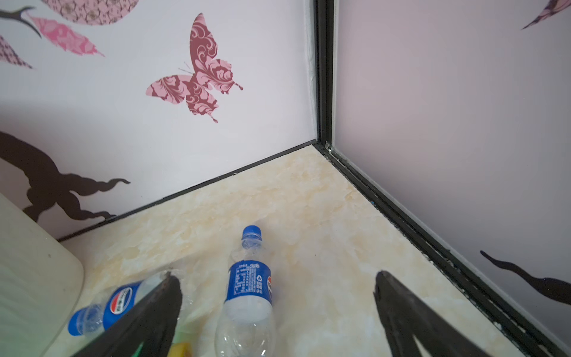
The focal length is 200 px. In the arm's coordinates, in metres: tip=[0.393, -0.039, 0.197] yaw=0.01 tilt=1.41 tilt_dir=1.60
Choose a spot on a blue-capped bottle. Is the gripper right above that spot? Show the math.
Blue-capped bottle: pixel (248, 287)
Where the gripper would land: below the image
Offset right in the image ≈ -0.050 m
Offset up in the image ≈ 0.065 m
Image right, in the arm's axes = (cos(yaw), sin(yaw)) = (cos(0.01), sin(0.01)) = (1.000, 0.010)
Image up, in the arm's axes = (-sin(yaw), cos(yaw)) = (-0.010, 1.000)
Move = offset right × image right + offset up × image up = -0.050 × (1.000, 0.010) + 0.065 × (-0.010, 1.000) = (-0.051, 0.065) m
Target = tip + move = (0.393, -0.039) + (-0.051, 0.065) = (0.342, 0.026) m
Length of the move = √((-0.051)² + 0.065²) = 0.083 m
Lined up (within 0.02 m)? 0.083 ≥ 0.02, so no
